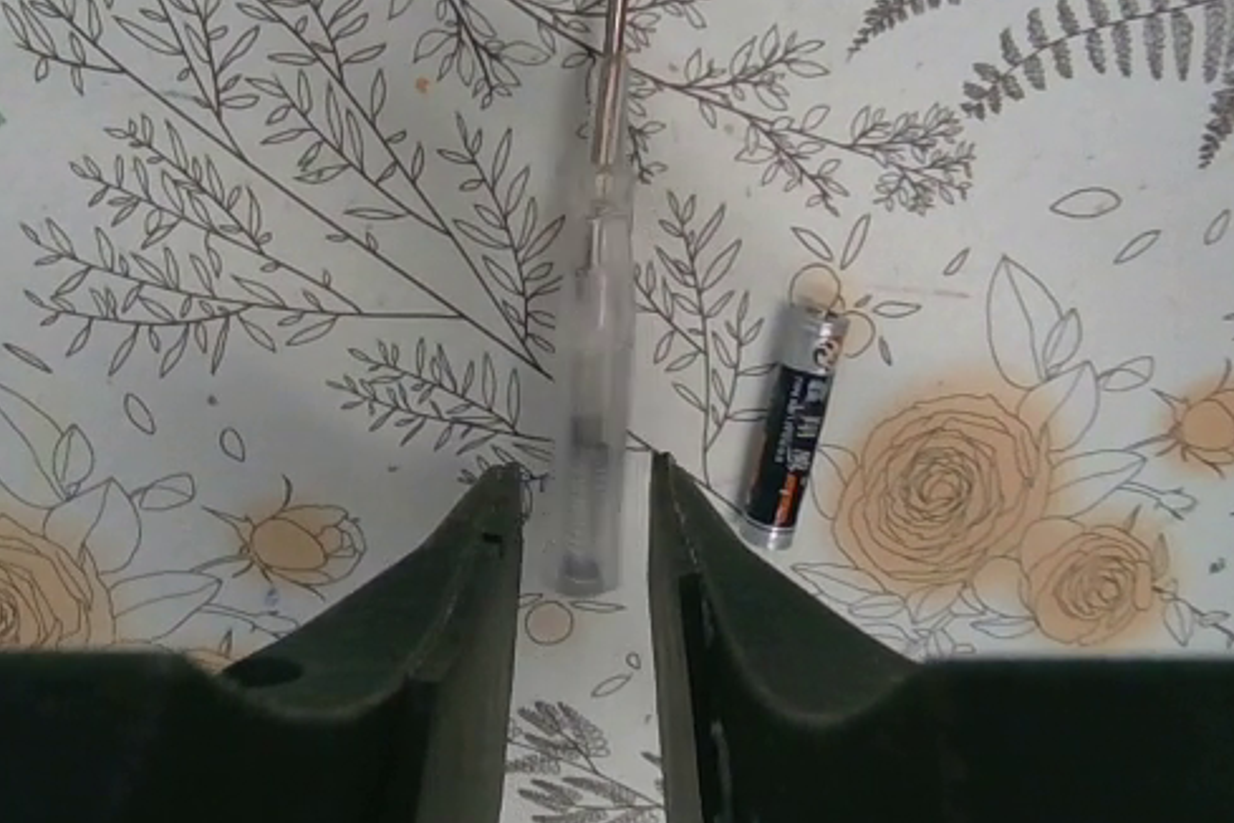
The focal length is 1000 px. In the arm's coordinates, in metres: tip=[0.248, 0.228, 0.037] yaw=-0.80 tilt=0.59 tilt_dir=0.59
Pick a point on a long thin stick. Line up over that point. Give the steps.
Long thin stick: at (601, 228)
Spot straight below the gripper: (573, 434)
Gap right in the image ≈ 0.004 m
Gap up in the image ≈ 0.036 m
Image right, in the arm's axes = (cos(yaw), sin(yaw)) = (cos(-0.80), sin(-0.80)) = (0.697, -0.717)
Image up, in the arm's axes = (-sin(yaw), cos(yaw)) = (0.717, 0.697)
Move = gap right · image right + gap up · image up = 0.004 · (0.697, -0.717) + 0.036 · (0.717, 0.697) = (0.029, 0.022) m
New position = tip + move = (0.248, 0.228) + (0.029, 0.022) = (0.277, 0.250) m
Length of the move = √(0.029² + 0.022²) = 0.036 m
Already lined up (within 0.02 m)? 0.036 ≥ 0.02, so no
